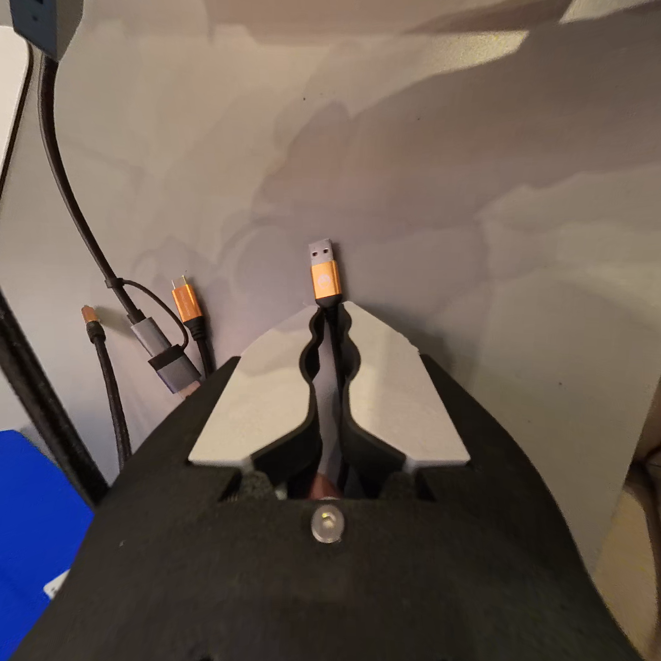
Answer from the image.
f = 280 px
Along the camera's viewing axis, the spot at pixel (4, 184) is 20.5 cm out.
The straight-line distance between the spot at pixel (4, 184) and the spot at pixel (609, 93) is 37.3 cm.
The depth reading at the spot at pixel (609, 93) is 12.2 cm.
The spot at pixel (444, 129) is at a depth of 13.7 cm.
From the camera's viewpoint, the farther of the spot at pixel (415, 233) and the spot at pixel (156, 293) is the spot at pixel (156, 293).
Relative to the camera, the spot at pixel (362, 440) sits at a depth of 6.8 cm.
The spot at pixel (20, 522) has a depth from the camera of 14.1 cm.
